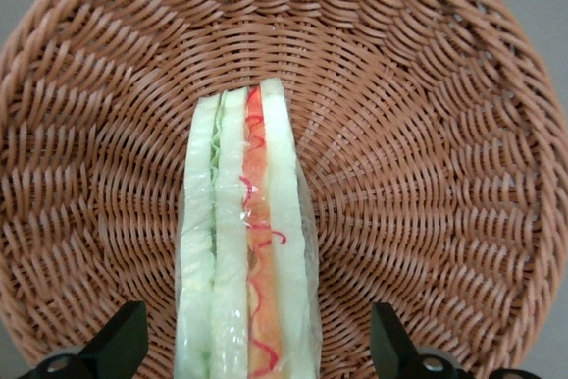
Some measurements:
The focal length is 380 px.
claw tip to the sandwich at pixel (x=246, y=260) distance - 35 millimetres
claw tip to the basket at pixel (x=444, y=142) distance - 137 millimetres
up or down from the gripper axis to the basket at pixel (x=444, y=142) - up
